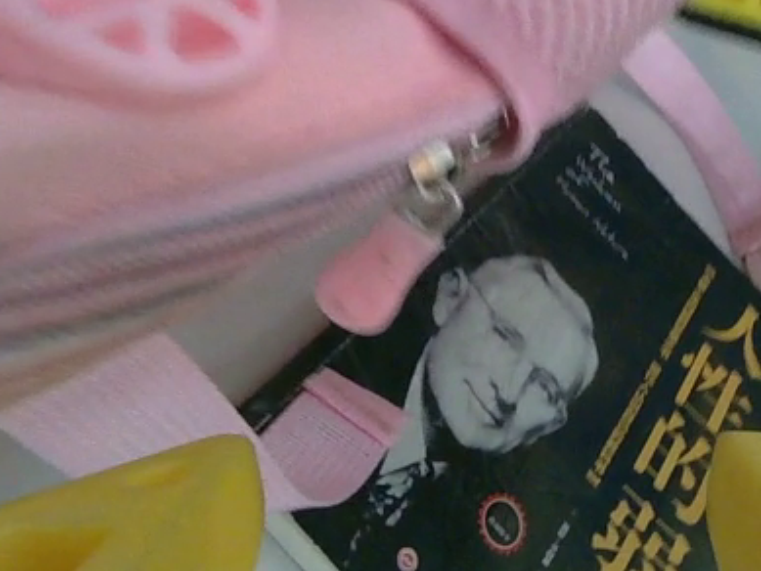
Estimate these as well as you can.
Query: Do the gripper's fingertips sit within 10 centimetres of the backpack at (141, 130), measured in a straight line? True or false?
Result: True
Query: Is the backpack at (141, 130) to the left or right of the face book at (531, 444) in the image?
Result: Left
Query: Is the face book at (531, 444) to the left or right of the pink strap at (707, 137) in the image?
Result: Left
